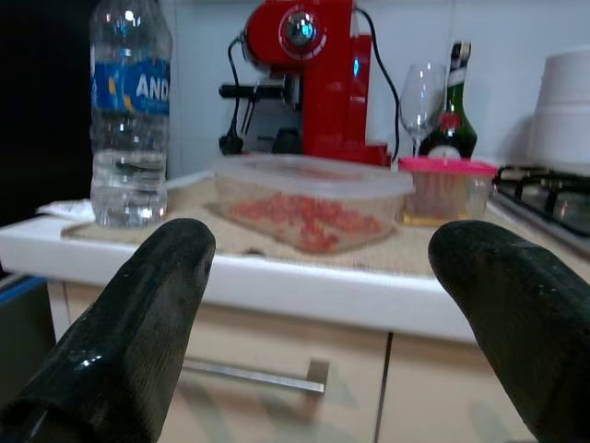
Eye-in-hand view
the dark bottle @ (458, 106) depth value (meters) = 0.65
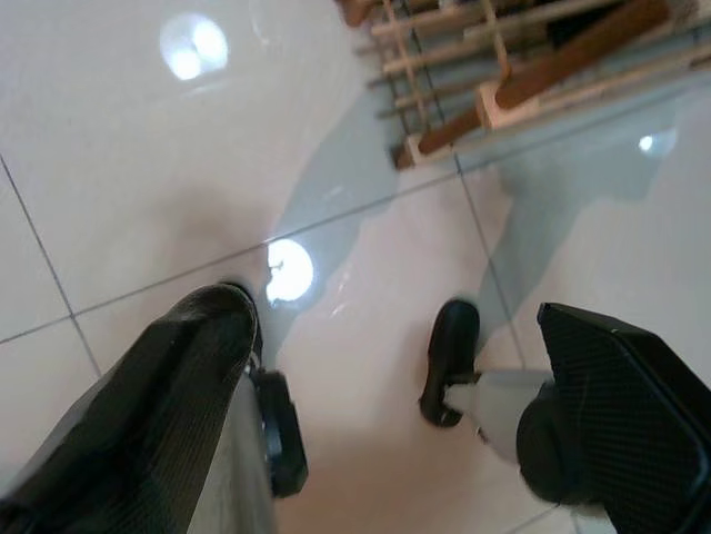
the rack @ (501, 100) depth value (meters) = 0.39
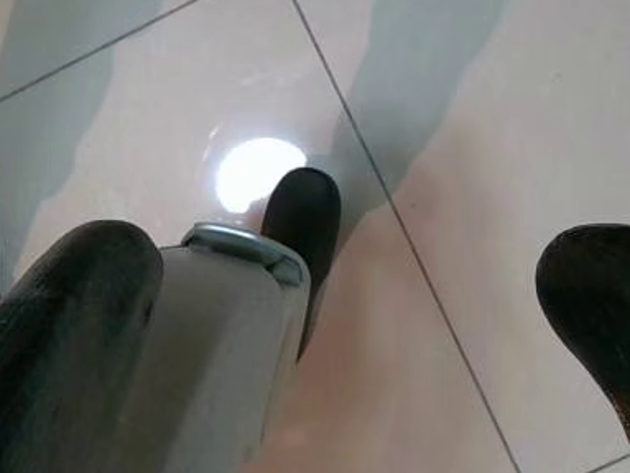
the floor @ (514, 48) depth value (meters) = 0.59
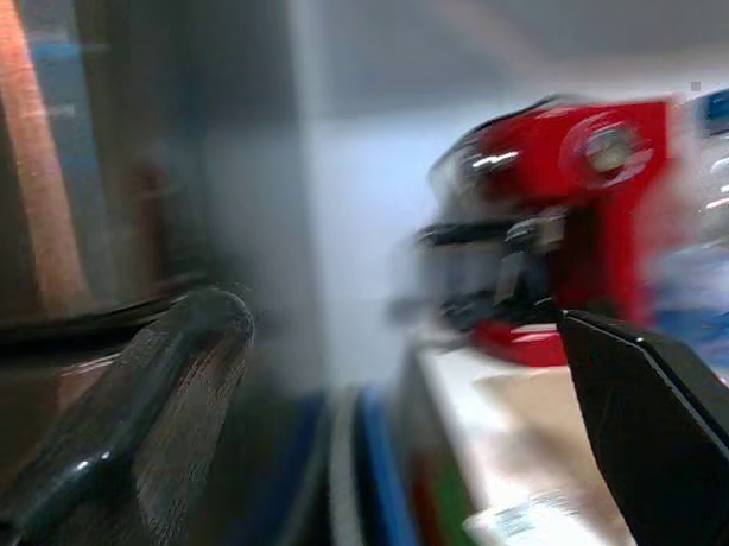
the surface at (138, 527) depth value (meters) = 0.06
